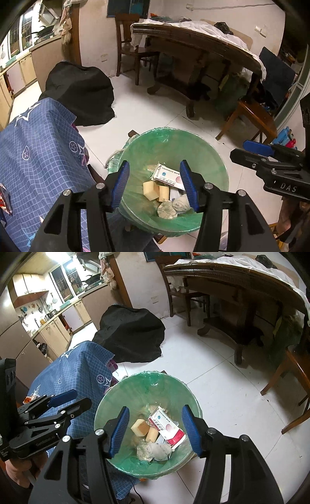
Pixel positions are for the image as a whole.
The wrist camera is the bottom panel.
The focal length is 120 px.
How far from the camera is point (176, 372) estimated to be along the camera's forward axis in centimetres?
91.2

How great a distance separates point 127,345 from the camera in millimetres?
1050

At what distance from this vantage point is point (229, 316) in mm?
774

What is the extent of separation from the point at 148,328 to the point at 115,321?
0.364m

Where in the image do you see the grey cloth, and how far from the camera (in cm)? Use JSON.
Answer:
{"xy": [160, 450], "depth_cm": 27.1}

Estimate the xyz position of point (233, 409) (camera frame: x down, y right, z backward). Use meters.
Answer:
(0.181, 0.481, -0.620)

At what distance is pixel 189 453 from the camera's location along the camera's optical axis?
0.162 m

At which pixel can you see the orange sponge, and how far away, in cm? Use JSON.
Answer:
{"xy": [140, 427], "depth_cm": 32.8}

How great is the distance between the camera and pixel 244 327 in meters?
0.716

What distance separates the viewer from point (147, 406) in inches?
14.53

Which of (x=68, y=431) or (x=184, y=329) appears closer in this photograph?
(x=68, y=431)

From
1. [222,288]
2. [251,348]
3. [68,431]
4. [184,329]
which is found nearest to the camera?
[68,431]

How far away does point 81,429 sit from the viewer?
247 mm

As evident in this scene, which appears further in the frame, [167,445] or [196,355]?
[196,355]

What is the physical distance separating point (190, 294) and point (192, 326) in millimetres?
398

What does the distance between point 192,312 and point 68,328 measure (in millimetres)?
3048

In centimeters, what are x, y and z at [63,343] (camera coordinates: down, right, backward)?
(-74.5, -189.3, -177.5)

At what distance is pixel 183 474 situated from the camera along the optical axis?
0.475 metres

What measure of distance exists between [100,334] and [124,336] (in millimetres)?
360
